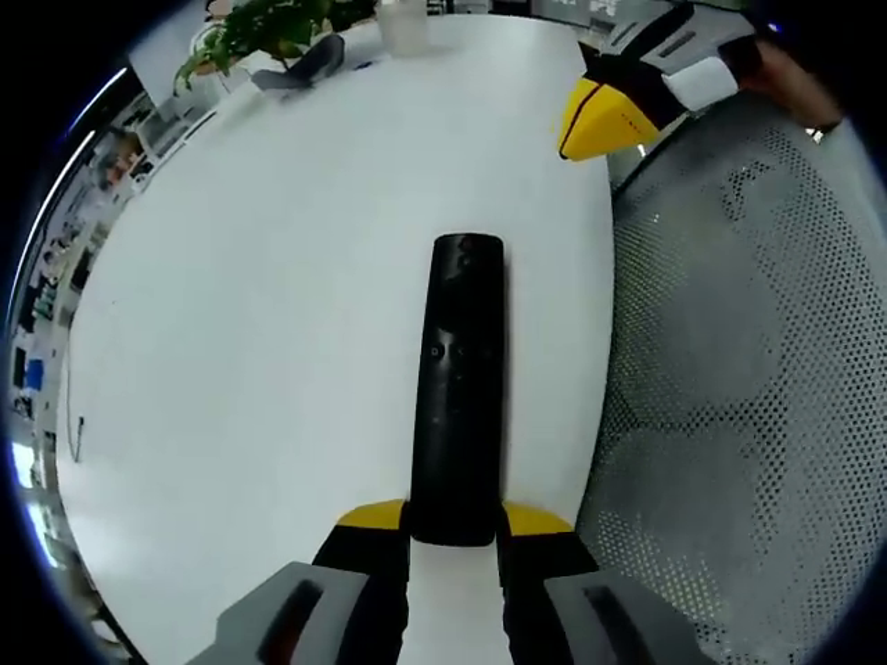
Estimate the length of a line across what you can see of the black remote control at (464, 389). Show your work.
Real size ≈ 3.6 cm
Edge pixels: (419, 386), (502, 392)
Size in pixels = √((502 − 419)² + (392 − 386)²) = 83 px
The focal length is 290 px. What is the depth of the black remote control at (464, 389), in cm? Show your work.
Depth = focal length × real size ÷ size in pixels = 290 × 3.6 ÷ 83 = 12.6 cm
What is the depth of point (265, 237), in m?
0.178
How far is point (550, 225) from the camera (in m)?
0.166
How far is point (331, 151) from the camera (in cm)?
20.4
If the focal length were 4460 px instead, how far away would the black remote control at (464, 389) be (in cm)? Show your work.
Depth = focal length × real size ÷ size in pixels = 4460 × 3.6 ÷ 83 = 193.4 cm
